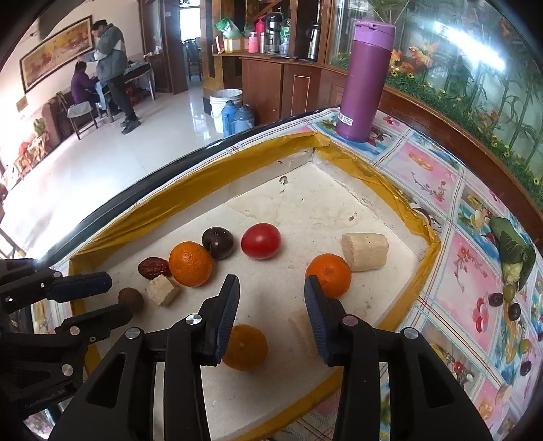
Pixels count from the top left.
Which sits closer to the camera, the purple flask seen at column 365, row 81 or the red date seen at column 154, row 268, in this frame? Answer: red date
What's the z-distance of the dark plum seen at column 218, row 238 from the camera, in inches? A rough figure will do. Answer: 7
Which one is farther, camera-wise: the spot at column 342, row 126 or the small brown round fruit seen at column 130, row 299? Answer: spot at column 342, row 126
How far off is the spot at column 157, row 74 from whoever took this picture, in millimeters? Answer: 2527
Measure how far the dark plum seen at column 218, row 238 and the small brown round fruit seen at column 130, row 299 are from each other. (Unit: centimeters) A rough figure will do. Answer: 9
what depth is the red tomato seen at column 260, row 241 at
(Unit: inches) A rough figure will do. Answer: 6
